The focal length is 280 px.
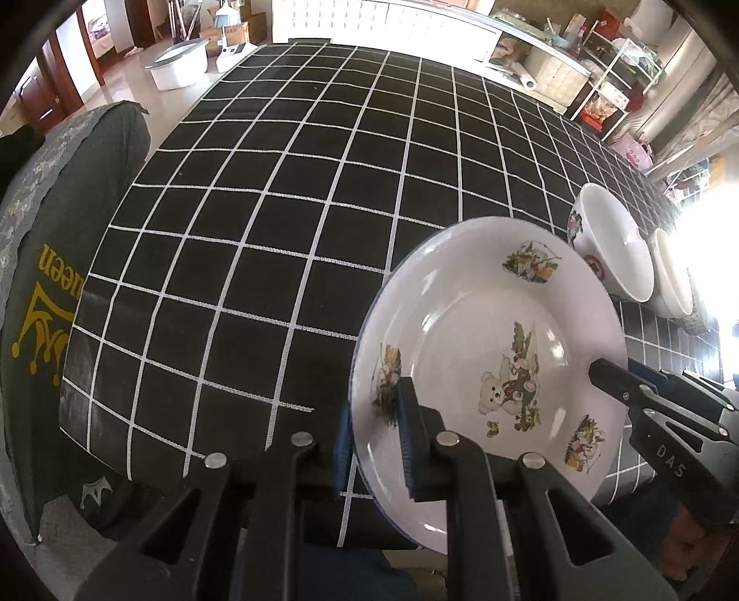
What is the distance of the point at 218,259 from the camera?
173 millimetres

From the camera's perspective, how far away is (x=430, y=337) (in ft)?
0.457

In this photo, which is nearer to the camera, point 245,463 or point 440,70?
point 245,463

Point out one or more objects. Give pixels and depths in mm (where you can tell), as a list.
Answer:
- white grid (277, 208): 191 mm
- large white bowl (614, 241)

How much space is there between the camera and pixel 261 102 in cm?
22.9

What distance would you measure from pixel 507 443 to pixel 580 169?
379mm

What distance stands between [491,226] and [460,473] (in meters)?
0.122

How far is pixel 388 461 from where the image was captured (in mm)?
102

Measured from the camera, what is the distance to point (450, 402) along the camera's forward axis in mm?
133

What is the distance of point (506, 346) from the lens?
14.7cm

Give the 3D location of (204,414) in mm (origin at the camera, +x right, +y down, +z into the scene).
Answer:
(-104, 65, 143)

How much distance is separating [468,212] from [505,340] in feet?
0.390

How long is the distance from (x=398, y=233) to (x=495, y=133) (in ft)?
0.688

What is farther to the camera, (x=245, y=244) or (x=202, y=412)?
(x=245, y=244)

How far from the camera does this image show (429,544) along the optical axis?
0.084m

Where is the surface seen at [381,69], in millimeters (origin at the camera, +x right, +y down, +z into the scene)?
(11, -325, 280)

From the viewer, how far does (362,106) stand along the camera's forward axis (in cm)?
24.3

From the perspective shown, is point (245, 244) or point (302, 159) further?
point (302, 159)
